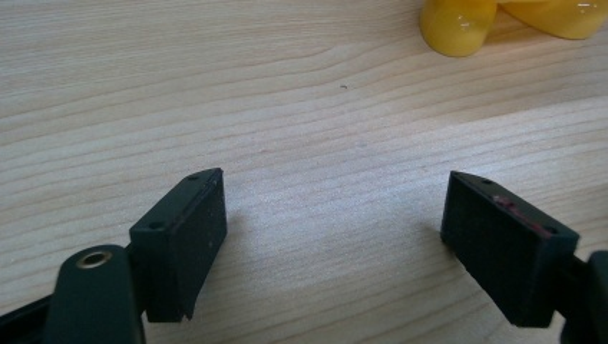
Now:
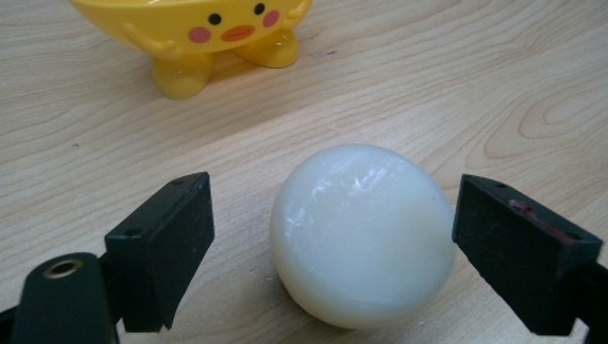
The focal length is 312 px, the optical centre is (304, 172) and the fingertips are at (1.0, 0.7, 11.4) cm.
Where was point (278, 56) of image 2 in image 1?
[578, 24]
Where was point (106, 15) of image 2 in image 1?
out of view
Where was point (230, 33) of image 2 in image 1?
out of view
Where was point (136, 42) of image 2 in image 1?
out of view
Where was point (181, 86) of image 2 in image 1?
[462, 41]
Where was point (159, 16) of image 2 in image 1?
out of view
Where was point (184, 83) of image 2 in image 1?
[467, 38]
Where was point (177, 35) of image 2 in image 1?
out of view
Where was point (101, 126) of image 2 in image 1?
[368, 71]
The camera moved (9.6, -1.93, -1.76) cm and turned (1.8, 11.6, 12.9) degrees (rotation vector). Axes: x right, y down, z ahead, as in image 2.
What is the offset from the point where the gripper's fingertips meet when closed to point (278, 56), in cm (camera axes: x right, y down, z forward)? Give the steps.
Same point in image 1: (578, 24)
Lens distortion: small
Without the rotation = (578, 24) rotated by (-1.8, -11.6, -12.9) degrees = (448, 11)
Parallax in x = 448 − 278 = 170 px
Pixels from centre = 448 − 304 = 144 px
Depth = (focal length × move right − pixels from centre × move ahead) ÷ parallax = (312 × 9.6 − 144 × (-1.76)) ÷ 170 = (2995.2 − (-253.44)) ÷ 170 = 3248.64 ÷ 170 = 19.1 cm
Right of the camera = (x − centre x) × depth ÷ focal length = (278 − 304) × 19.1 ÷ 312 = -1.6 cm
Down from the camera = (y − centre y) × depth ÷ focal length = (56 − 172) × 19.1 ÷ 312 = -7.1 cm
From the fingertips = (right, down, depth) − fingertips = (-1.6, -7.1, 19.1) − (1.0, 0.7, 11.4) = (-2.6, -7.8, 7.7) cm
Between the fingers? no
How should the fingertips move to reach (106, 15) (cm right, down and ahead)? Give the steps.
Same point in image 1: out of view, so can't triangulate
Depth by eye ≈ 12.8 cm
Right of the camera = (x − centre x) × depth ÷ focal length = (106 − 304) × 12.8 ÷ 312 = -8.1 cm
Down from the camera = (y − centre y) × depth ÷ focal length = (15 − 172) × 12.8 ÷ 312 = -6.4 cm
From the fingertips = (right, down, depth) − fingertips = (-8.1, -6.4, 12.8) − (1.0, 0.7, 11.4) = (-9.1, -7.1, 1.4) cm
Between the fingers? no
